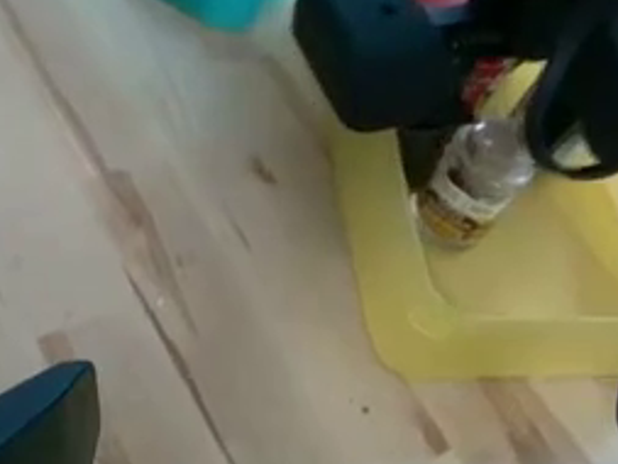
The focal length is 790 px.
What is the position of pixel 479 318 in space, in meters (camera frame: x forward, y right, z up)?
(0.299, 0.064, -0.033)

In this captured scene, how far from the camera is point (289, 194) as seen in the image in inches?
14.95

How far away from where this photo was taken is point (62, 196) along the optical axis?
1.113ft

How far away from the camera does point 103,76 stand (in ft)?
1.264

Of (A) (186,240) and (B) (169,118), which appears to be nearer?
(A) (186,240)

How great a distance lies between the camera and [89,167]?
0.353 meters

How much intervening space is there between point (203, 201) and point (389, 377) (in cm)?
11.3

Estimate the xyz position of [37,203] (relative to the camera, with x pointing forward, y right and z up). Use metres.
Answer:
(0.334, -0.113, 0.012)

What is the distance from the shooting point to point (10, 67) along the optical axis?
0.371 m

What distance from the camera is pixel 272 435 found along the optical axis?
0.306 m

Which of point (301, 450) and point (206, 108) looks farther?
point (206, 108)

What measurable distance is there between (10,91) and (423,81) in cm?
19.5

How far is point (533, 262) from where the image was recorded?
0.404 m

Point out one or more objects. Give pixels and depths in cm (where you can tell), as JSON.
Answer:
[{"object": "bottle", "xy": [467, 189], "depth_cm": 35.6}, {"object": "yellow tray", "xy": [602, 308]}]

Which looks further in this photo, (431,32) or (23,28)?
(23,28)

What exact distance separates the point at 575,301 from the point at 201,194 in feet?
0.626

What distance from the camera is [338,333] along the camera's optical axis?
343 millimetres

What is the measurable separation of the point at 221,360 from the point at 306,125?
0.143 metres
